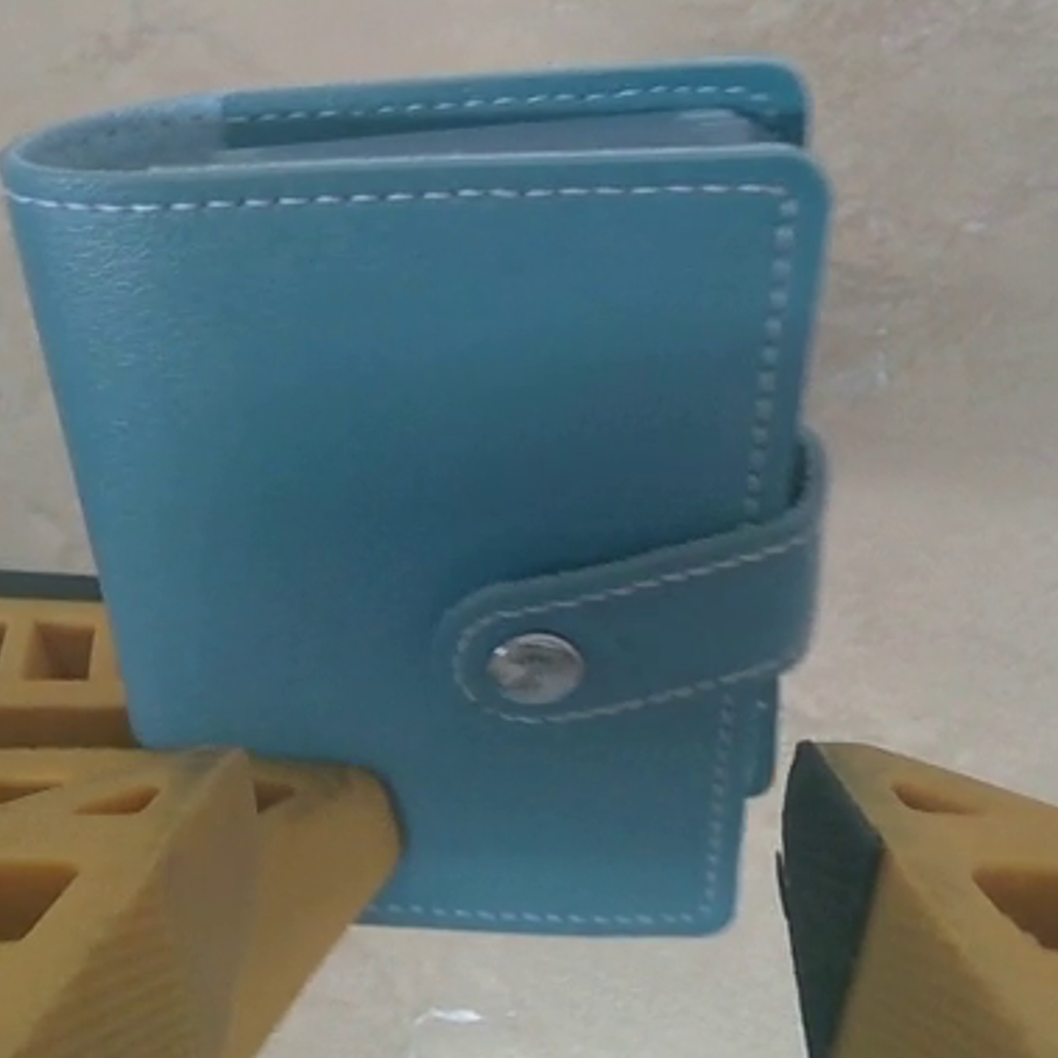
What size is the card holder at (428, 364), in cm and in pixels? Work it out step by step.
True size ≈ 7.5 cm
Edges: (90, 537), (822, 489)
Size in pixels = sqrt((822 - 90)^2 + (537 - 489)^2) = 734 px
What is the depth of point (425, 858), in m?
0.135
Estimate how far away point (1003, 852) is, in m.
0.072
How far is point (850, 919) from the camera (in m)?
0.079
